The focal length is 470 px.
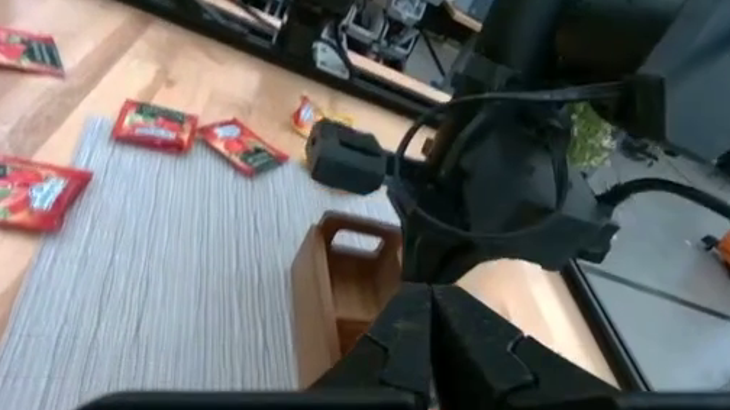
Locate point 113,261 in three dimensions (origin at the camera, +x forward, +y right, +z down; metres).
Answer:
(0.313, -0.165, 0.037)

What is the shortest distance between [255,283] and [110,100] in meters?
0.232

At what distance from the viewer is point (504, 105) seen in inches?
8.95

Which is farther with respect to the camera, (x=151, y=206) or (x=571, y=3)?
(x=151, y=206)

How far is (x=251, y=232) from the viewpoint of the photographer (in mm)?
391

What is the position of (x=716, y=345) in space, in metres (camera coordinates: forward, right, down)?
(2.321, 1.808, 0.723)

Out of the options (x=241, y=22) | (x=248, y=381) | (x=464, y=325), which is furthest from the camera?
(x=241, y=22)

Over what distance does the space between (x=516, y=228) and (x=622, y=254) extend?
282.7cm

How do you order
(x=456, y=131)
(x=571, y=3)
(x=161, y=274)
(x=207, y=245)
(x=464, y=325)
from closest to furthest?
1. (x=464, y=325)
2. (x=571, y=3)
3. (x=456, y=131)
4. (x=161, y=274)
5. (x=207, y=245)

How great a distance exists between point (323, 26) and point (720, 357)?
2.642 m

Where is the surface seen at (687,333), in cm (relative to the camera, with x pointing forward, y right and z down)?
(229.1, 163.1, 65.2)

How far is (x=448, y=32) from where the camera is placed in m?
2.188

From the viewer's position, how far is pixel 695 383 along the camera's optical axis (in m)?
1.997

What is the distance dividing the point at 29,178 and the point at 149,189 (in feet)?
0.256

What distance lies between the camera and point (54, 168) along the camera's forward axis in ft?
1.121

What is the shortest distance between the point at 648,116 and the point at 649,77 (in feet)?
0.046

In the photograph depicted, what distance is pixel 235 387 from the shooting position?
284mm

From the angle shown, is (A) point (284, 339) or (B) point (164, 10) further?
(B) point (164, 10)

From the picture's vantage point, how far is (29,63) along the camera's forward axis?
1.376 ft

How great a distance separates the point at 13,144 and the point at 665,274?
3140 millimetres

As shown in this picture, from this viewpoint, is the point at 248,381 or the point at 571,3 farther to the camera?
the point at 248,381

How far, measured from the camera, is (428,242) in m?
0.262

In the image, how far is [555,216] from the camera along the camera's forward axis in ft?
0.675
